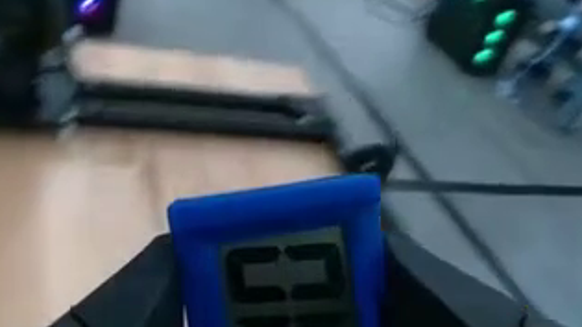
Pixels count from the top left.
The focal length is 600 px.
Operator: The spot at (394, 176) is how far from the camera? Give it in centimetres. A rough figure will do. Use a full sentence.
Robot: The range from the camera to the spot at (394, 176) is 241 cm.
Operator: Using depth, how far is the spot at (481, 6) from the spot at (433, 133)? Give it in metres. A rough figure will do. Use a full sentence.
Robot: The distance separating the spot at (481, 6) and the spot at (433, 133) is roughly 1.08 m.
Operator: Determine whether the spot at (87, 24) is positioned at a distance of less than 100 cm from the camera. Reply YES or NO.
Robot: NO
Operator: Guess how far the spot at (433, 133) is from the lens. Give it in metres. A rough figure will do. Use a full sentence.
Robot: Along the camera's viewing axis, the spot at (433, 133) is 2.83 m out.
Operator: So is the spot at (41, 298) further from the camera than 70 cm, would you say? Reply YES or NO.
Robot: NO
